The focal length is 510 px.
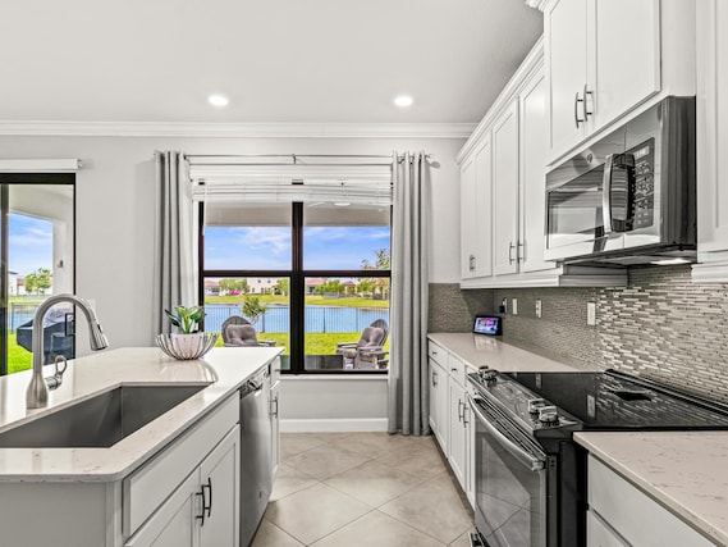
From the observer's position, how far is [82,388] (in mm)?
1837

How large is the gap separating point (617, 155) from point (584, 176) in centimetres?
24

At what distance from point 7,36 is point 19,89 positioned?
0.85 meters

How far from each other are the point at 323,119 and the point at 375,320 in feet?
5.82

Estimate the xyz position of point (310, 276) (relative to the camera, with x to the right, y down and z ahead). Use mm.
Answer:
(-472, 23, 4442)

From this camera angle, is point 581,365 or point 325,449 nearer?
point 581,365

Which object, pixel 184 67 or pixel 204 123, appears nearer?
pixel 184 67

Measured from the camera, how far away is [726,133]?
110 cm

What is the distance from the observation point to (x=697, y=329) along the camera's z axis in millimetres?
1678

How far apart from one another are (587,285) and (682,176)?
0.99 meters

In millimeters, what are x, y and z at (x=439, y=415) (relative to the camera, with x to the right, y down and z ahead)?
(540, 1015, 3605)

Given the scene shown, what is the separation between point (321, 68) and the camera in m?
3.17

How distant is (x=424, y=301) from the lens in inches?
164

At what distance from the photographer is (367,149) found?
171 inches

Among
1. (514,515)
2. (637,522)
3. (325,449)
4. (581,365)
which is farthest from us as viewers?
(325,449)

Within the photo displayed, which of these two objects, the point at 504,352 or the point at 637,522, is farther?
the point at 504,352

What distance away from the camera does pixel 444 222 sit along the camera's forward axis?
434 centimetres

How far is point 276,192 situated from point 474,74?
74.5 inches

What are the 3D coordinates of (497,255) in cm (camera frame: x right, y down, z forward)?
(83, -11, 316)

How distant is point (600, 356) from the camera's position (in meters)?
2.41

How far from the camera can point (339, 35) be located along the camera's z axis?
9.06 feet

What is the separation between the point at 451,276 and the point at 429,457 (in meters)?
1.51

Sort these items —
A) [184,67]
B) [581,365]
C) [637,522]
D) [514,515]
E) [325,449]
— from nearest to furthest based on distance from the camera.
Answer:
[637,522]
[514,515]
[581,365]
[184,67]
[325,449]
